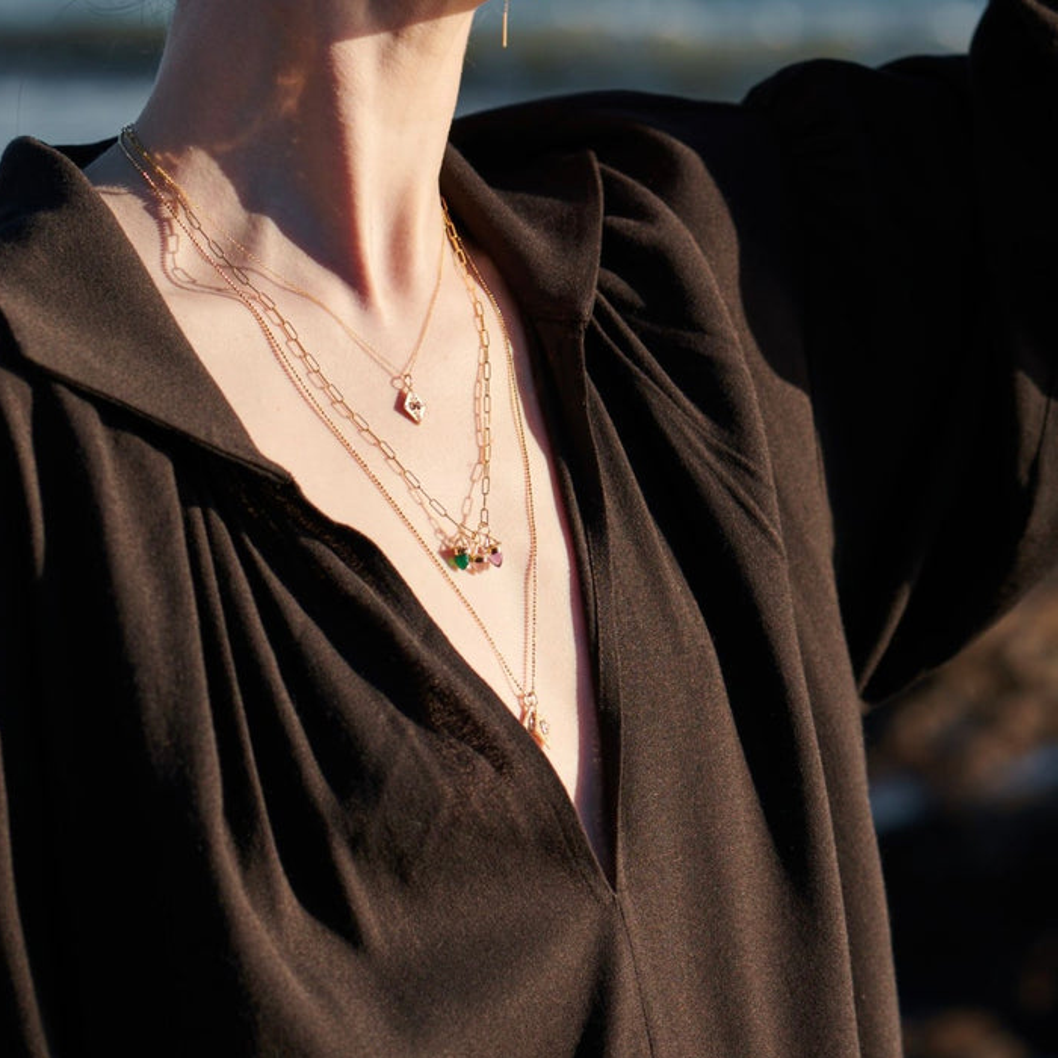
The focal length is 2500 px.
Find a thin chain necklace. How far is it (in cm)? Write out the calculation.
Pixel: (337, 402)
Endpoints: (124, 130), (546, 742)
Size in the image = sqrt((546 - 124)^2 + (742 - 130)^2) = 743 px
Real size ≈ 25.4 cm
Depth = focal length * real size / size in the image = 2500 * 25.4 / 743 = 85.5 cm
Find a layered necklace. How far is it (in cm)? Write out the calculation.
Pixel: (336, 408)
Endpoints: (132, 127), (549, 730)
Size in the image = sqrt((549 - 132)^2 + (730 - 127)^2) = 733 px
Real size ≈ 25.1 cm
Depth = focal length * real size / size in the image = 2500 * 25.1 / 733 = 85.6 cm
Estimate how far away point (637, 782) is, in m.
0.838
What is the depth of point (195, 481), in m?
0.792
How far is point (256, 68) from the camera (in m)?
0.843
